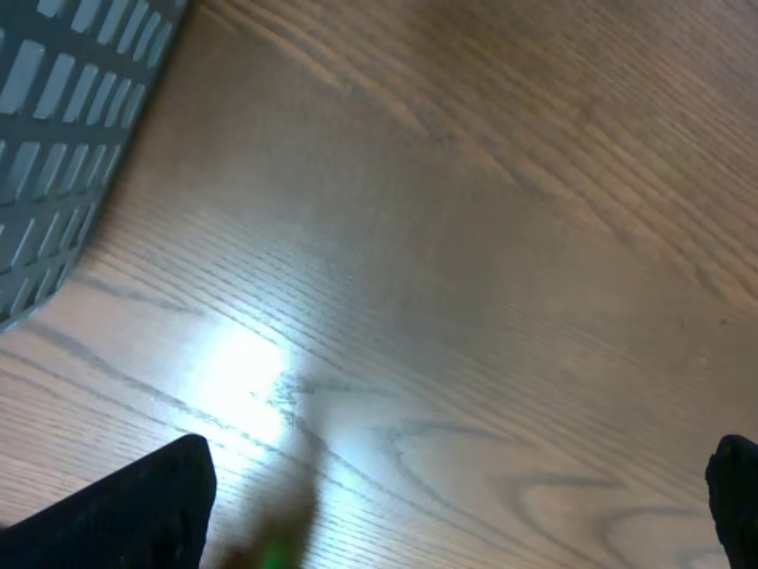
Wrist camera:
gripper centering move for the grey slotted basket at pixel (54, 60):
0.151 metres to the left, then 0.064 metres up
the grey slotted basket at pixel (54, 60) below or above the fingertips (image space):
above
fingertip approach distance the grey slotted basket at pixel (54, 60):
0.137 metres
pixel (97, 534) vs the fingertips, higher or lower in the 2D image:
lower
